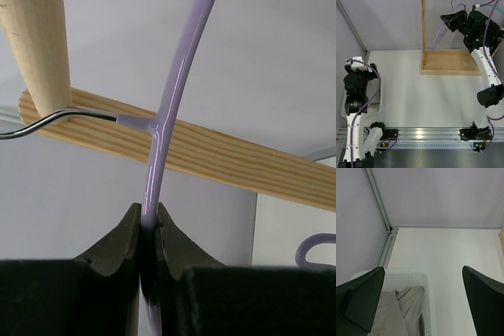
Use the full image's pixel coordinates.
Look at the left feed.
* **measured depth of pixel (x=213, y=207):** 91cm
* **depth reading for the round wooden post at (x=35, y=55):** 12cm
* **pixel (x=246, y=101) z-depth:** 52cm
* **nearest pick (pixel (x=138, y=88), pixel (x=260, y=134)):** Pixel (x=138, y=88)
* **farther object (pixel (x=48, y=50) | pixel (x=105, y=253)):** Pixel (x=48, y=50)
